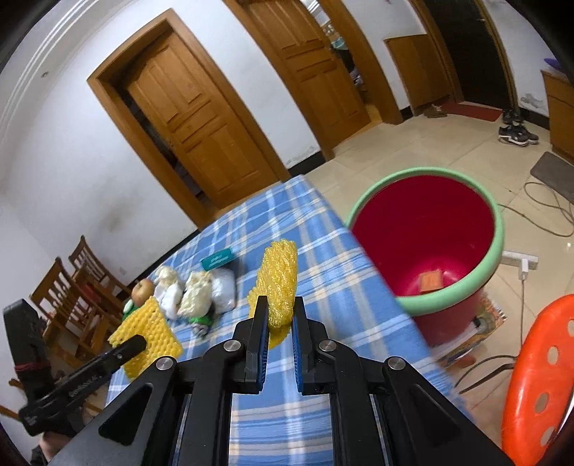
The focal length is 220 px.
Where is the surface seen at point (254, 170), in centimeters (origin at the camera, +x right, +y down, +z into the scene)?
(-26.8, -72.6, 204.8)

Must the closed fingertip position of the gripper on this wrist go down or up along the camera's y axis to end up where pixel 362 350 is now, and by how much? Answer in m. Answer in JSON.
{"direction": "down", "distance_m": 0.053}

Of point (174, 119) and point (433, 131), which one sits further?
point (174, 119)

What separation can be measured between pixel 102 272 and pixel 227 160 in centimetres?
167.9

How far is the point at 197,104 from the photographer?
5.322 feet

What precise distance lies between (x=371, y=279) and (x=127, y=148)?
6.711 feet

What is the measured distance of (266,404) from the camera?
0.168m

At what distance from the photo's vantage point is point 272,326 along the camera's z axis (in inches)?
4.27

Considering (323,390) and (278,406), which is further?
(278,406)

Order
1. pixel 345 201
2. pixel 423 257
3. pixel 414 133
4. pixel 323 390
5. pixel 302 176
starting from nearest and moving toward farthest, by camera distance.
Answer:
pixel 323 390 < pixel 423 257 < pixel 302 176 < pixel 345 201 < pixel 414 133

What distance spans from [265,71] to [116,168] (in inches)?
59.54

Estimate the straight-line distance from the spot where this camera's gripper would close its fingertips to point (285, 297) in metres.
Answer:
0.011

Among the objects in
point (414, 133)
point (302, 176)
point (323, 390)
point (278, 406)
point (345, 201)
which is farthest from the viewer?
point (414, 133)

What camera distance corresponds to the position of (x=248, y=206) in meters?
0.499

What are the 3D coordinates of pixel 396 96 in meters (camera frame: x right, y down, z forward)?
(1.148, -1.485, 1.623)

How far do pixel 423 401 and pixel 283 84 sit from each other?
6.388 feet

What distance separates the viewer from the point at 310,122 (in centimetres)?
168.3

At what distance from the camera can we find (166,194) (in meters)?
1.748

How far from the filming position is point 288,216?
15.11 inches

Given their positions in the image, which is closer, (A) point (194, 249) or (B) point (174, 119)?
(A) point (194, 249)

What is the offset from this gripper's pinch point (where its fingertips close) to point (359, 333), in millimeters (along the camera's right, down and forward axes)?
(68, 43, 50)

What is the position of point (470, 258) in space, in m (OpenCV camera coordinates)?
(0.362, 0.026, 0.312)

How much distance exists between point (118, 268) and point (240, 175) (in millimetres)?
1717

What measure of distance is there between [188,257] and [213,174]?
1.842 metres

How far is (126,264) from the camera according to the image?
6.582 feet

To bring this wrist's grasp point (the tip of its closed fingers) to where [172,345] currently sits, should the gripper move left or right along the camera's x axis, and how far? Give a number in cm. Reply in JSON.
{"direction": "left", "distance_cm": 11.0}

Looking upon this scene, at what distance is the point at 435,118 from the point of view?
4.897 ft
